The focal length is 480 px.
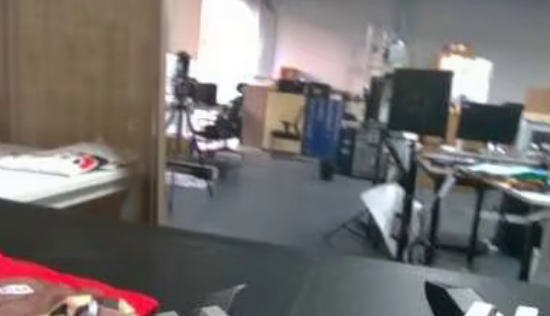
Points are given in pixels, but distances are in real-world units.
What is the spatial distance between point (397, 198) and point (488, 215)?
46.25 inches

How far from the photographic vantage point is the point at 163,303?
551mm

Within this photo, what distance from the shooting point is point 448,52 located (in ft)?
22.052

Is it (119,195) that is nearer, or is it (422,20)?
(119,195)

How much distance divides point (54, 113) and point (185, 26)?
556.6cm

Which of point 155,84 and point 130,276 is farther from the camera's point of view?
point 155,84

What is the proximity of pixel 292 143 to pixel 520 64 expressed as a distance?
3.504 m

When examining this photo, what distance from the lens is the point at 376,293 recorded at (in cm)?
62.3

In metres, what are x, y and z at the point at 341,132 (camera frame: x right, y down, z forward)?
(0.992, -0.379, 6.995)

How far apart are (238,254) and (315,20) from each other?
261.63 inches

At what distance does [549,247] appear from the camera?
5.295 ft

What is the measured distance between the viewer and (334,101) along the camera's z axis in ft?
23.459

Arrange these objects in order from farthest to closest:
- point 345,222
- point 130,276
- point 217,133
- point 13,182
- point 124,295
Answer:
point 217,133 > point 345,222 > point 13,182 > point 130,276 > point 124,295

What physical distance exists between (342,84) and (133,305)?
22.334 feet

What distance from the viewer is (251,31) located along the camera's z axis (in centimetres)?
707.2

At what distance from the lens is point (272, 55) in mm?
7114

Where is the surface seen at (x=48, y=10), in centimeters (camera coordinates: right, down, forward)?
(-74.2, -48.3, 165.4)

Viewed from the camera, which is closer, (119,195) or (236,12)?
(119,195)

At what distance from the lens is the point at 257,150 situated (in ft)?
24.183

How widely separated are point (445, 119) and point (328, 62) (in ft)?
16.490

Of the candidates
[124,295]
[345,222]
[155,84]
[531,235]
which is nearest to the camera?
[124,295]

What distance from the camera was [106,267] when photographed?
0.638 m

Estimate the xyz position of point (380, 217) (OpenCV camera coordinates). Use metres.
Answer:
(0.754, 0.421, 3.321)
